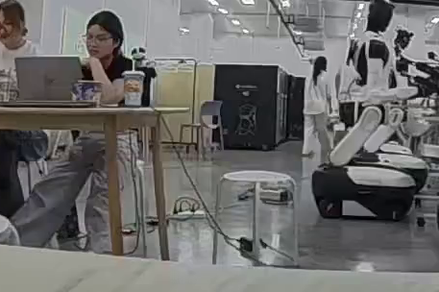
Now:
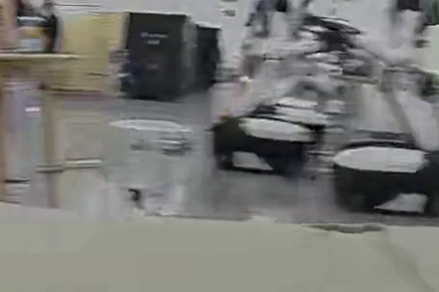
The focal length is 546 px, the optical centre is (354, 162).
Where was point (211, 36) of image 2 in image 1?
[299, 85]
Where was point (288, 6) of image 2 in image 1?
[384, 52]
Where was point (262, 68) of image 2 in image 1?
[359, 115]
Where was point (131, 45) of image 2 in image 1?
[223, 97]
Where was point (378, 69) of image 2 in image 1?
out of view
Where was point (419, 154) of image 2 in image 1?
out of view
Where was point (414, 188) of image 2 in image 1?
out of view
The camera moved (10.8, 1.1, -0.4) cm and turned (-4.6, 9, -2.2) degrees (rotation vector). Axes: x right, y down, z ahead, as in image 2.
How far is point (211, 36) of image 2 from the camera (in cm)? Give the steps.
Match in image 1: (299, 85)
Lens distortion: too large to triangulate
Depth by eye ≈ 840.9 cm
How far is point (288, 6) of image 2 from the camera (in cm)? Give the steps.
Match in image 1: (384, 52)
Lens distortion: too large to triangulate
Depth by eye ≈ 356.0 cm
